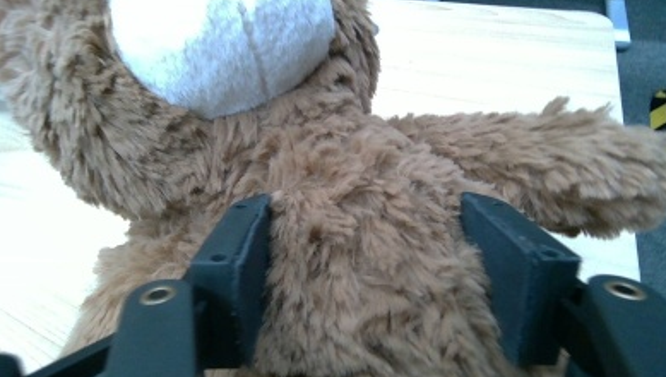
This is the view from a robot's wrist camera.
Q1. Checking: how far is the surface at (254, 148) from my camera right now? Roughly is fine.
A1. 13 cm.

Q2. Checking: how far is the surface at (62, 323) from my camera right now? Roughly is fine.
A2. 22 cm.

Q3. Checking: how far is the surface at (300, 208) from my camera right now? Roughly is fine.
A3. 10 cm.

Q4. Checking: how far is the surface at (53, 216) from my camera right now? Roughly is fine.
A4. 28 cm.

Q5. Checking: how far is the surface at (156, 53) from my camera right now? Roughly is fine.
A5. 12 cm.

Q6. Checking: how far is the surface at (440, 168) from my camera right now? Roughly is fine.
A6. 11 cm.

